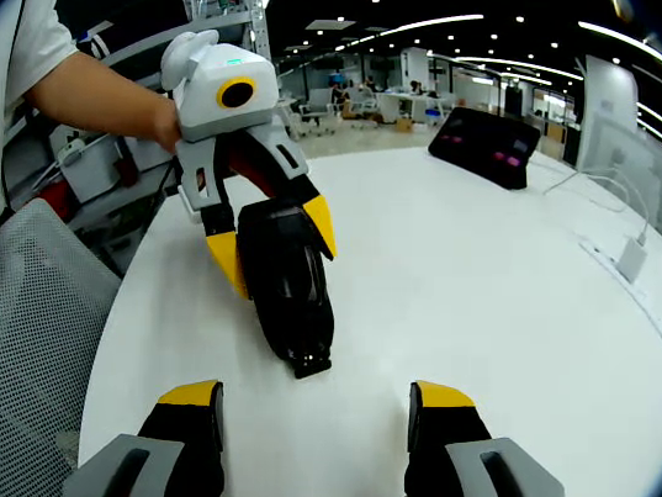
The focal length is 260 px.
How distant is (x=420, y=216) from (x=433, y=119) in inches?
184.11

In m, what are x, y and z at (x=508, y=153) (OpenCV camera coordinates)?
(0.324, -0.172, 0.372)

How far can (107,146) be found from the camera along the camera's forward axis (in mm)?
800

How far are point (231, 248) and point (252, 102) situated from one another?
3.86 inches

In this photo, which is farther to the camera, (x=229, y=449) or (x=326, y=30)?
(x=326, y=30)

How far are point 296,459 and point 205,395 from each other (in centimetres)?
6.9

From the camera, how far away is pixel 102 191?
2.984 feet

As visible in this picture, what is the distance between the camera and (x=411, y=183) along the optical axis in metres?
0.398

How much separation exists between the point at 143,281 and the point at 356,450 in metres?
0.276

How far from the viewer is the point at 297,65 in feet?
15.117

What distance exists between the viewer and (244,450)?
109 millimetres

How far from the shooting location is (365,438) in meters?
0.115

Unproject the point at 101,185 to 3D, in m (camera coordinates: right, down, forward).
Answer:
(-1.120, -0.320, 0.888)

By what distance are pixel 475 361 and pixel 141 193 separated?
49.07 inches

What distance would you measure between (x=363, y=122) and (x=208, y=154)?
4856mm

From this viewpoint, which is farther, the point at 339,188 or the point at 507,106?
the point at 507,106

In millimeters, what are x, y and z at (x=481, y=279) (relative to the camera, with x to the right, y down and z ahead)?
(137, 27, 209)

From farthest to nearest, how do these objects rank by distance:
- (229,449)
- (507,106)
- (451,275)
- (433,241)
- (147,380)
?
(507,106), (433,241), (451,275), (147,380), (229,449)

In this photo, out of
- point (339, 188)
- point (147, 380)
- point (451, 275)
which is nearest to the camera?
point (147, 380)

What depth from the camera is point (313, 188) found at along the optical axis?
20.0 centimetres

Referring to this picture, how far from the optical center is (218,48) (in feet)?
0.397

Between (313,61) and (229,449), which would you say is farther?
(313,61)

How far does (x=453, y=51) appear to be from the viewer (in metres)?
4.023
